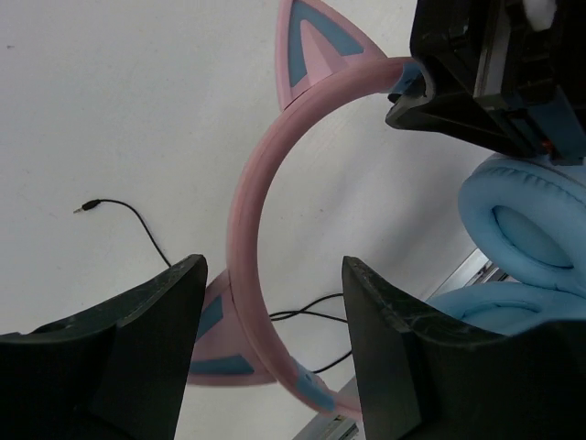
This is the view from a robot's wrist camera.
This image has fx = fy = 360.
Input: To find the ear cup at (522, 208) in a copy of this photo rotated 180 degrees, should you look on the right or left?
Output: Left.
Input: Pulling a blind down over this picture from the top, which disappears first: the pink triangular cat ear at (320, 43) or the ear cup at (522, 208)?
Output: The pink triangular cat ear.
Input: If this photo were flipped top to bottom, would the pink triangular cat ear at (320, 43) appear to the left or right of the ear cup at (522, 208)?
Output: Left.
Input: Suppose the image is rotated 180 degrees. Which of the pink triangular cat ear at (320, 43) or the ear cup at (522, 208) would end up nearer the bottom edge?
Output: The pink triangular cat ear.
